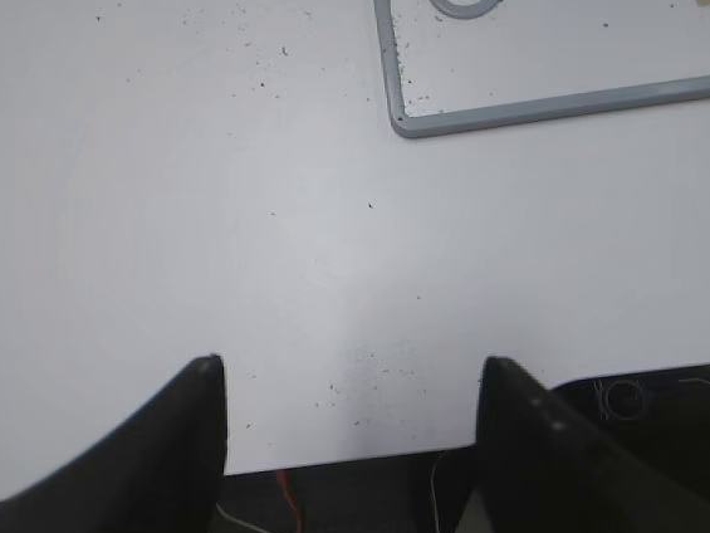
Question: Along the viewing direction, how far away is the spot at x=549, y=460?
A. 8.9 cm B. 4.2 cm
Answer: A

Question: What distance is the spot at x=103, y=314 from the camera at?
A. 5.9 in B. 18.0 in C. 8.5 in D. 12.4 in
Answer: D

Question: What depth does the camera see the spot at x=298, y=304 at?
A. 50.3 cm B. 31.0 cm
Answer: B

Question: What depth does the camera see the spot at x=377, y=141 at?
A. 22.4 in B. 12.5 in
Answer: B

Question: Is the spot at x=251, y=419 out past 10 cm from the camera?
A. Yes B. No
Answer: A

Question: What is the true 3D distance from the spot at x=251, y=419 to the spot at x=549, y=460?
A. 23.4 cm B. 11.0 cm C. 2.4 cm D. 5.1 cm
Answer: A

